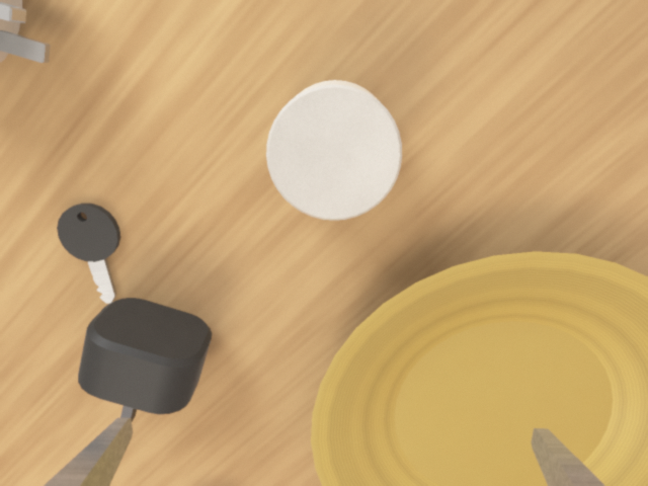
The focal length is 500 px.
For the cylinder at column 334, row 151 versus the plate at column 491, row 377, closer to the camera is the cylinder.
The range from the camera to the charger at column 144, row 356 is 0.181m.
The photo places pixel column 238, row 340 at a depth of 0.221m.
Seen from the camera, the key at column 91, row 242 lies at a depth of 0.203m.
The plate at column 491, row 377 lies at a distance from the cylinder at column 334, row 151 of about 0.130m.
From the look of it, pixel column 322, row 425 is 0.213m from the camera.
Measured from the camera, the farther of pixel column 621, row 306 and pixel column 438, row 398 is pixel column 438, row 398.
